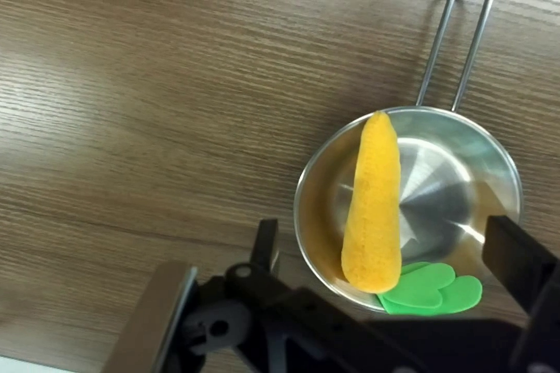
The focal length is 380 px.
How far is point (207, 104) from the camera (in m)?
0.25
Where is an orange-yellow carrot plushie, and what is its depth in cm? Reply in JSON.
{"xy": [372, 218], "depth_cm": 19.6}
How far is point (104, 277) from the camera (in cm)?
30.7
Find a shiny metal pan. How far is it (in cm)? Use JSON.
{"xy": [452, 144], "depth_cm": 23.8}
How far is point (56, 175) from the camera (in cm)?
28.1
